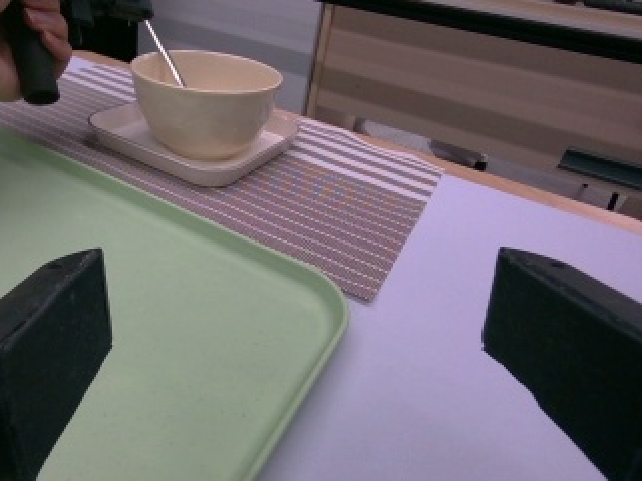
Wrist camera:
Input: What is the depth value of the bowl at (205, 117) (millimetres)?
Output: 318
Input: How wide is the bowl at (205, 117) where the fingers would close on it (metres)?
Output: 0.104
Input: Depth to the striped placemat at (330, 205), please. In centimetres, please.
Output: 33.2
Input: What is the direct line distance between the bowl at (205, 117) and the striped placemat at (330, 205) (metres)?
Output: 0.113
